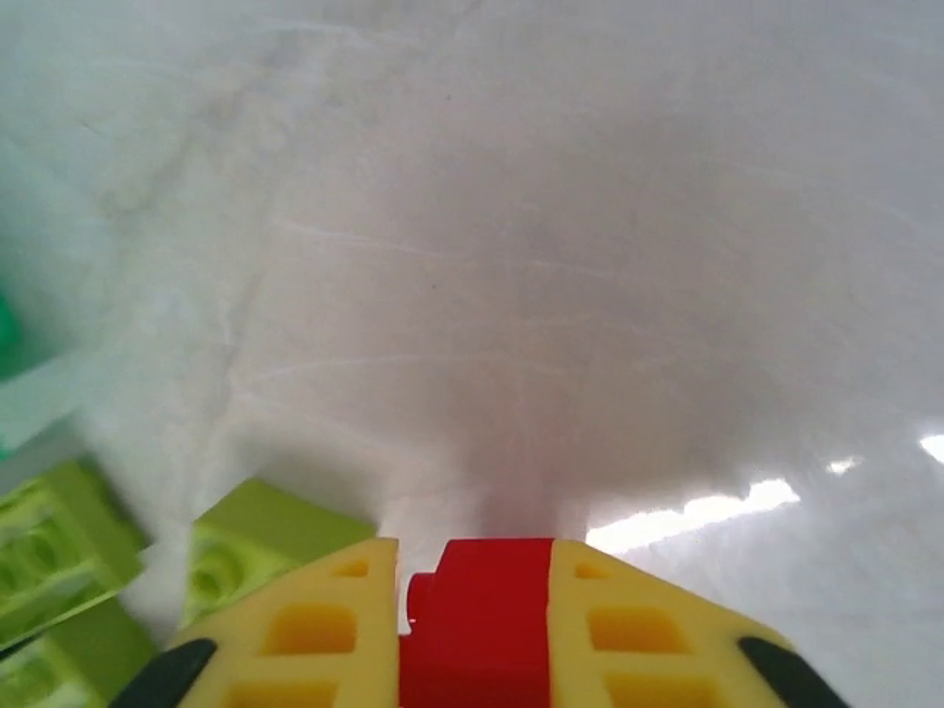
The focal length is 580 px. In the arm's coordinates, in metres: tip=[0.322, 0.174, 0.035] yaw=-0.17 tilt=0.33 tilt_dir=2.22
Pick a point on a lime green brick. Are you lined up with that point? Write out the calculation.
Lime green brick: at (263, 531)
Going straight down, the gripper lands at: (474, 574)
Error right in the image: about -0.043 m
Error up in the image: about -0.002 m
Image right, in the arm's axes = (cos(yaw), sin(yaw)) = (cos(-0.17), sin(-0.17)) = (0.986, -0.169)
Image up, in the arm's axes = (-sin(yaw), cos(yaw)) = (0.169, 0.986)
Move = error right * image right + error up * image up = -0.043 * (0.986, -0.169) + (-0.002) * (0.169, 0.986) = (-0.043, 0.005) m
Goal = tip + move = (0.322, 0.174) + (-0.043, 0.005) = (0.279, 0.179) m
Length of the move = sqrt((-0.043)^2 + 0.005^2) = 0.043 m
Lined up (within 0.02 m)? 0.043 >= 0.02, so no
